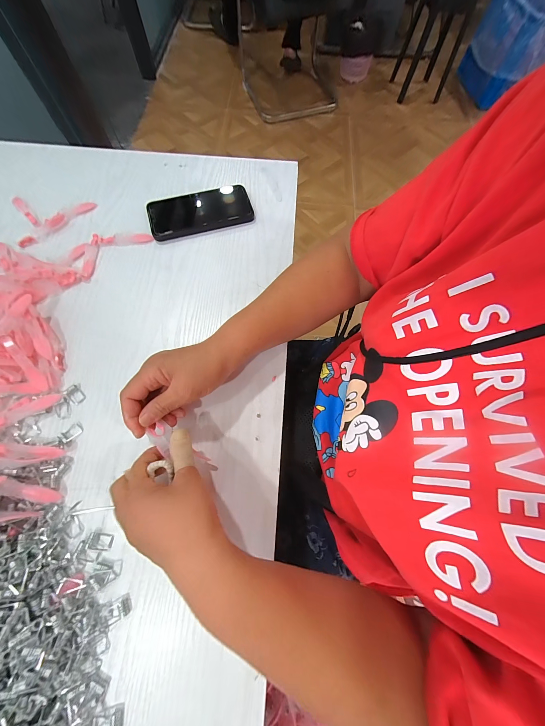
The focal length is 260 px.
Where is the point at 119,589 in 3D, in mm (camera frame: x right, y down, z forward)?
(-149, 221, 256)

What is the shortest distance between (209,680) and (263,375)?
0.291 m

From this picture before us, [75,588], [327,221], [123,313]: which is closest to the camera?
[75,588]

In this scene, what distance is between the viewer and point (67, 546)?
0.868ft

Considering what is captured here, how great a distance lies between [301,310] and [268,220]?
0.214 metres

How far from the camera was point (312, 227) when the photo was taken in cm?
129.3

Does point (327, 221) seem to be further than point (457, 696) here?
Yes

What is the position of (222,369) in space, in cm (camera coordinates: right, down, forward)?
(-5.2, 0.6, 27.3)

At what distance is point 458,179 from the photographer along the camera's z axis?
0.189 m

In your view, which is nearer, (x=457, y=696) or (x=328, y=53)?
(x=457, y=696)

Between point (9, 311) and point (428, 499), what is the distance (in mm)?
485

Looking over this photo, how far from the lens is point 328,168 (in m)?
1.367

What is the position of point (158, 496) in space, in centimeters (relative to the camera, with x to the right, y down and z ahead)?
(-9.4, 11.0, 21.7)

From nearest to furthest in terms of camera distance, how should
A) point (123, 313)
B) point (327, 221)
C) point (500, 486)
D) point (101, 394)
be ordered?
point (500, 486) < point (101, 394) < point (123, 313) < point (327, 221)

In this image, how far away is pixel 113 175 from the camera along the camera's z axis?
453 millimetres

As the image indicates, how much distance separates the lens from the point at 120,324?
0.356 meters

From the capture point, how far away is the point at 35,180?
428 mm

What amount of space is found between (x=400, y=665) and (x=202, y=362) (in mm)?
282

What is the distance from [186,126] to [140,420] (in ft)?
7.346

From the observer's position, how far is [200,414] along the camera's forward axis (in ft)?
1.044

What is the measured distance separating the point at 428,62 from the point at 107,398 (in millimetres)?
2099

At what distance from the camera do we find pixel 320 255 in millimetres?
306

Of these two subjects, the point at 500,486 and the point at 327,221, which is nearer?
the point at 500,486
